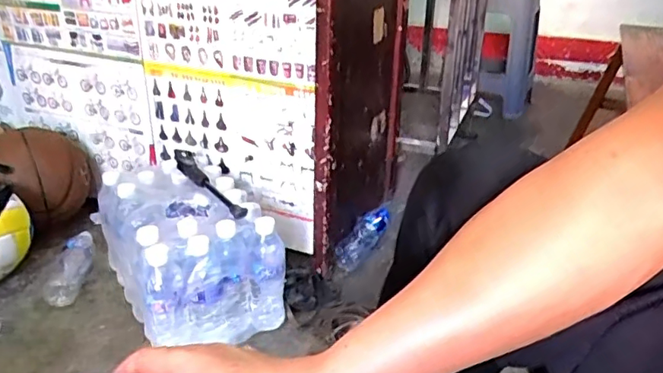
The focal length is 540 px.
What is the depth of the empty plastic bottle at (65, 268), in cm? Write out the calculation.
Edge pixels: (88, 231), (52, 305)
Real size ≈ 16.8 cm
Size in the image = √((88 − 52)² + (305 − 231)²) = 82 px
Depth = focal length × real size ÷ size in the image = 540 × 16.8 ÷ 82 = 110.6 cm
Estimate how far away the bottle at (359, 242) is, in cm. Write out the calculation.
Edge pixels: (387, 206), (337, 268)
Real size ≈ 18.0 cm
Size in the image = √((387 − 337)² + (268 − 206)²) = 80 px
Depth = focal length × real size ÷ size in the image = 540 × 18.0 ÷ 80 = 121.5 cm
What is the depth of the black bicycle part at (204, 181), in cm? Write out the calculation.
Edge pixels: (174, 150), (242, 218)
Real size ≈ 17.9 cm
Size in the image = √((242 − 174)² + (218 − 150)²) = 96 px
Depth = focal length × real size ÷ size in the image = 540 × 17.9 ÷ 96 = 100.7 cm
